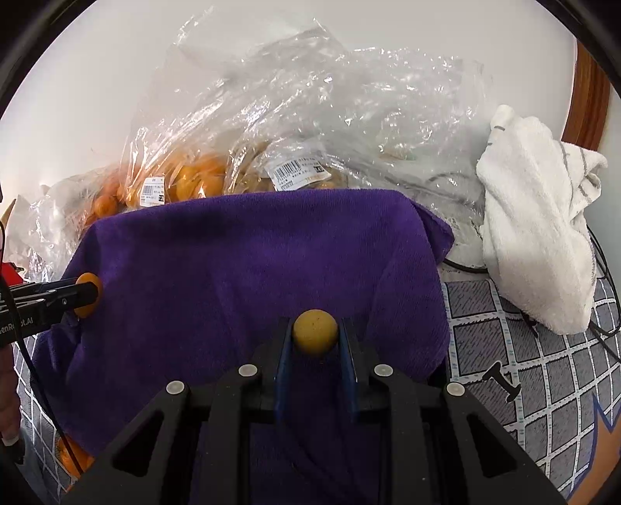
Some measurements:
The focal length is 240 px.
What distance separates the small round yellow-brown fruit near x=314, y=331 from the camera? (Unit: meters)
It's about 0.106 m away.
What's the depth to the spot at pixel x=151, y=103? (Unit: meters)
0.197 m, roughly.
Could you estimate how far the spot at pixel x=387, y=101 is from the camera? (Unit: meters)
It's 0.191 m away.
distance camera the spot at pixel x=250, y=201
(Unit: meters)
I'd estimate 0.169 m.
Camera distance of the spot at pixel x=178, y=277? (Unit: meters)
The spot at pixel x=178, y=277 sits about 0.169 m away.
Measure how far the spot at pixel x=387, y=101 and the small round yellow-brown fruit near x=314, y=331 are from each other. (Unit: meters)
~0.224 m
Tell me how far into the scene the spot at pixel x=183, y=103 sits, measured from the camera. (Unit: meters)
About 0.209 m.
